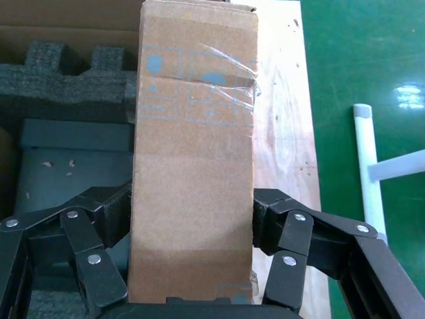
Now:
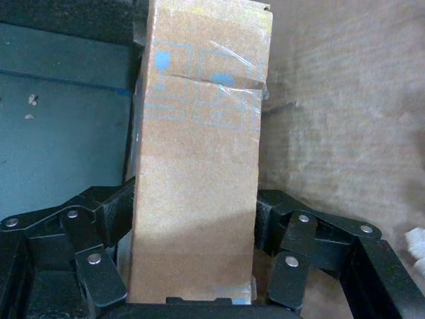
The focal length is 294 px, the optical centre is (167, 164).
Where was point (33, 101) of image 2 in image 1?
[72, 164]
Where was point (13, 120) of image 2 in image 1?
[60, 177]
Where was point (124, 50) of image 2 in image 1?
[126, 127]
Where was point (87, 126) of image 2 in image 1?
[106, 177]
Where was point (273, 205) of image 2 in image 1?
on the gripper
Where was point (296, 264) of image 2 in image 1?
on the gripper
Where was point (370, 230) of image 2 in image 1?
on the gripper
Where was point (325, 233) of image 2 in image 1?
on the gripper
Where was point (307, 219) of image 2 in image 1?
on the gripper
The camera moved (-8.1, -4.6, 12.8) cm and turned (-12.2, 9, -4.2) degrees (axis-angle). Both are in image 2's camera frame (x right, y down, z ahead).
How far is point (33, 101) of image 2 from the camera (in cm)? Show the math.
Match in image 1: (72, 164)
Lens distortion: small
Corrected for the turn = (72, 164) rotated by (12.2, -9, 4.2) degrees = (17, 89)
Disparity in x = 17 − 33 = -16 px
Pixels from centre = 17 − 167 = -150 px
Depth = (focal length × move right − pixels from centre × move ahead) ÷ disparity = (294 × (-8.1) − (-150) × 12.8) ÷ (-16) = (-2381.4 − (-1920)) ÷ (-16) = -461.4 ÷ (-16) = 28.8 cm
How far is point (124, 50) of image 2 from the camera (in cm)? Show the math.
Match in image 1: (126, 127)
Lens distortion: small
Corrected for the turn = (126, 127) rotated by (12.2, -9, 4.2) degrees = (79, 53)
Disparity in x = 79 − 124 = -45 px
Pixels from centre = 79 − 167 = -88 px
Depth = (focal length × move right − pixels from centre × move ahead) ÷ disparity = (294 × (-8.1) − (-88) × 12.8) ÷ (-45) = (-2381.4 − (-1126.4)) ÷ (-45) = -1255 ÷ (-45) = 27.9 cm
